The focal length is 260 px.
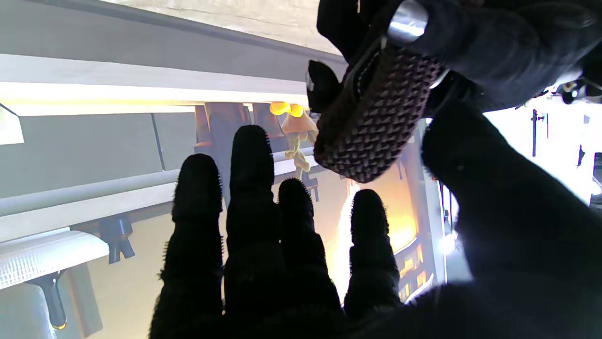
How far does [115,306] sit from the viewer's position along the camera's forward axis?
327 mm

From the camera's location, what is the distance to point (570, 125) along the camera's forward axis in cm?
226.6

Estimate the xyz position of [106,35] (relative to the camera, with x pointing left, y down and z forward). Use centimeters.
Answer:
(26.1, -18.0, 34.0)

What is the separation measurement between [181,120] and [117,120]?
85mm

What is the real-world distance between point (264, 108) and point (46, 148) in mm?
328

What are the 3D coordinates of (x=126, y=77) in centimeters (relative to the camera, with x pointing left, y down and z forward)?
(24.1, -12.7, 35.3)

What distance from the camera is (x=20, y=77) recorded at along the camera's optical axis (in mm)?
283

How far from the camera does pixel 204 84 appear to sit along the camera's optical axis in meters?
0.431

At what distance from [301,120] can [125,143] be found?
345 mm

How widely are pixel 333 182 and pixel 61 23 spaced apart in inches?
21.46

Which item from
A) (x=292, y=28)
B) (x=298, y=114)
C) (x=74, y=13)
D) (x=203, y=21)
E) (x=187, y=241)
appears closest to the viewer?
(x=187, y=241)

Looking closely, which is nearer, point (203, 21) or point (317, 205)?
point (203, 21)

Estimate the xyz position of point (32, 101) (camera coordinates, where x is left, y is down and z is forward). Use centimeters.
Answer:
(30.8, -7.7, 28.8)

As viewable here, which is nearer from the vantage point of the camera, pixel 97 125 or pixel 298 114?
pixel 97 125

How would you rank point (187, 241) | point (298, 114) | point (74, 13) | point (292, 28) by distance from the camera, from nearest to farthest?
point (187, 241) < point (74, 13) < point (292, 28) < point (298, 114)

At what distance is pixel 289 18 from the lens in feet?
1.439

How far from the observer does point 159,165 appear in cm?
37.4

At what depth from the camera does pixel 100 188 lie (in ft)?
1.065

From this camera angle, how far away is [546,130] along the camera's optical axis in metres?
2.538

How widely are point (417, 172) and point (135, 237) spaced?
95.9cm

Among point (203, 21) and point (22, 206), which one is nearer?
point (22, 206)

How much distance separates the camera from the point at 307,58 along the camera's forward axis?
2.019 ft

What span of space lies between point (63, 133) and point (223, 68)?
254 millimetres
